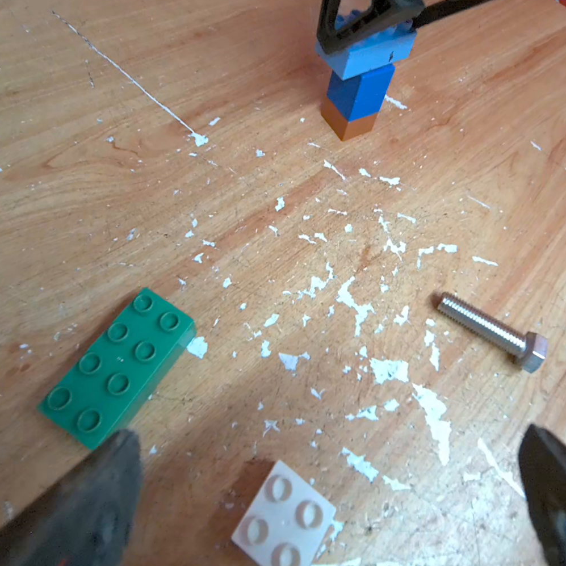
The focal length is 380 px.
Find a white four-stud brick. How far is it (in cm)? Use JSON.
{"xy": [285, 520], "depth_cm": 15.8}
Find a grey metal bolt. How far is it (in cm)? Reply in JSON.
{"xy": [491, 332], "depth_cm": 23.3}
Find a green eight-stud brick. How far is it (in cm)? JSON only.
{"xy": [118, 367], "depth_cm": 17.7}
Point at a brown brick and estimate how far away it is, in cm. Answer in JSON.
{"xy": [352, 129], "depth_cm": 30.4}
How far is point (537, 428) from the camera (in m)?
0.092
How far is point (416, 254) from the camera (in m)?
0.265
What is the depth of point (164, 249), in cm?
23.0
